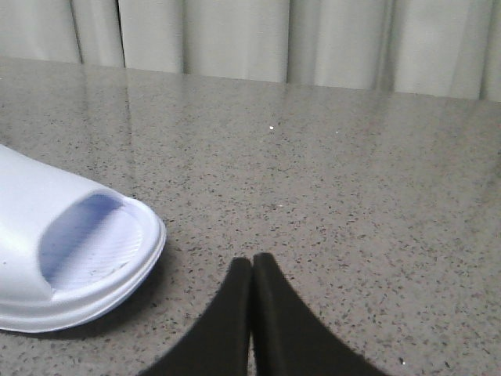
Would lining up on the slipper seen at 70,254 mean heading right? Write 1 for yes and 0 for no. 0
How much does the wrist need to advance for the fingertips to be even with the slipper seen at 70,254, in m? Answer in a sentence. Along the tool axis, the slipper seen at 70,254 sits beyond the tool tip by 0.073m.
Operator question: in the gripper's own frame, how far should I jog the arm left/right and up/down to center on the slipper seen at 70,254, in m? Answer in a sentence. To center the slipper seen at 70,254 on the tool axis, the gripper moves 0.092m to the left and 0.034m down.
